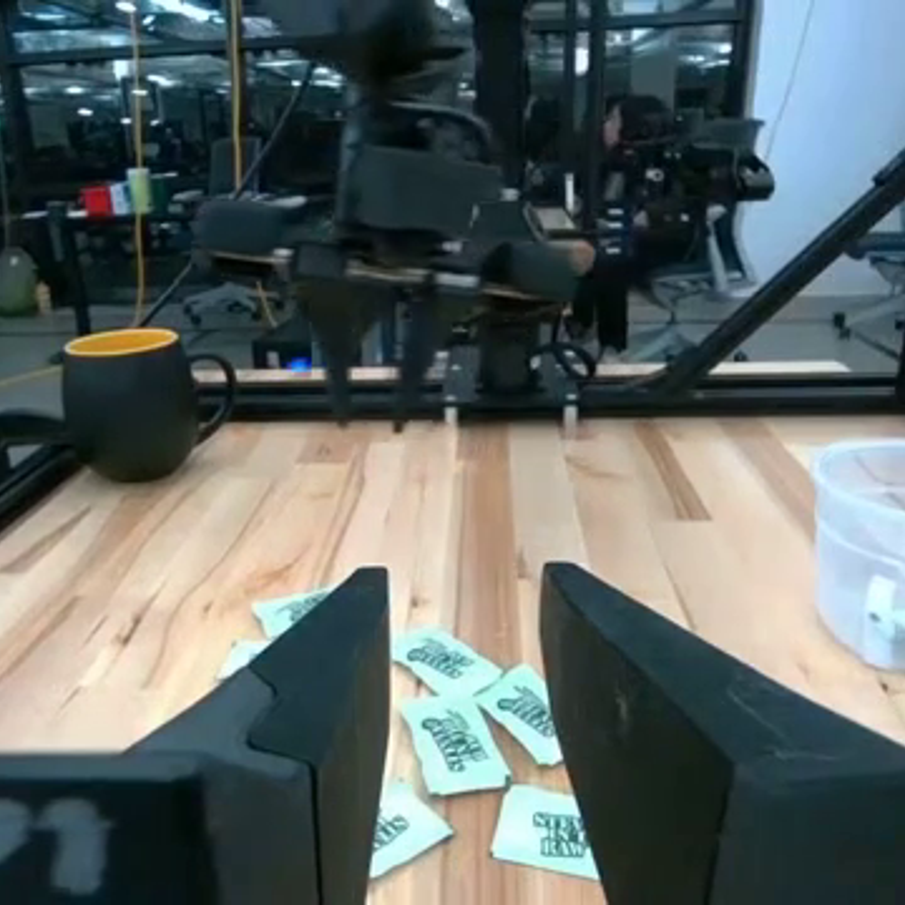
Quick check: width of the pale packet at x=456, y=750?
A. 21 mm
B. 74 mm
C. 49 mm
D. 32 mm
D. 32 mm
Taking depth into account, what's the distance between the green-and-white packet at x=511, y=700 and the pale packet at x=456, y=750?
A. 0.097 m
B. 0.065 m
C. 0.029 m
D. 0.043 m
D. 0.043 m
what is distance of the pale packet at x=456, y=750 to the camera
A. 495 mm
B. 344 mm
B. 344 mm
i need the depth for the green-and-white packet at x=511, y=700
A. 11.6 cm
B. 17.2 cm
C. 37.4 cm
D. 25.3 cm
C. 37.4 cm
